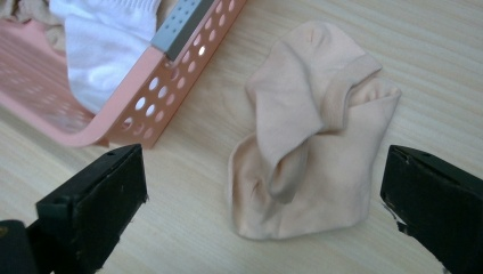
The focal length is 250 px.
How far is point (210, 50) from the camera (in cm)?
20.3
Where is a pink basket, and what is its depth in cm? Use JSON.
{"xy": [31, 62], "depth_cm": 22.9}
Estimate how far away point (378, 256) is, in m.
0.17
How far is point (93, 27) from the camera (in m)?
0.19
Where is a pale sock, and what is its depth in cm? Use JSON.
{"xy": [109, 25], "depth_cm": 19.7}
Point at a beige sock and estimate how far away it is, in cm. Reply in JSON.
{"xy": [301, 162], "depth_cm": 15.1}
